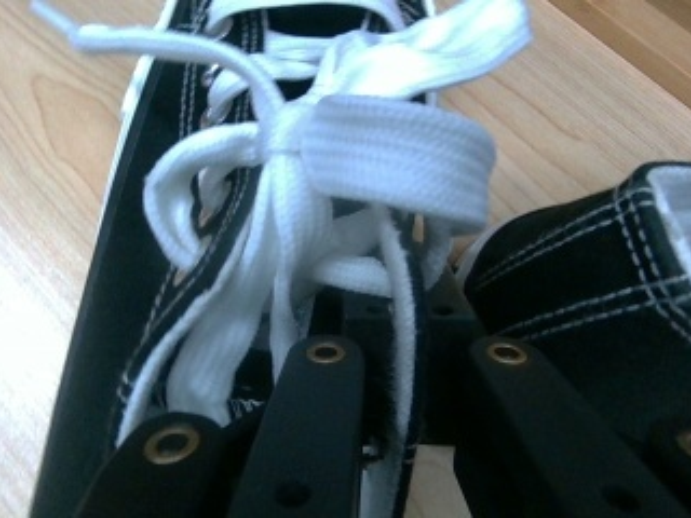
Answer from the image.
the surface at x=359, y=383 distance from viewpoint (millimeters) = 65
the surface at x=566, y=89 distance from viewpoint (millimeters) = 184
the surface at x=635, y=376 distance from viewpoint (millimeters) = 82
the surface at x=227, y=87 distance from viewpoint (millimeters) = 96
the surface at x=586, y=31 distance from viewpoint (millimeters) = 196
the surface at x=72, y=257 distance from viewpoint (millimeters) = 139
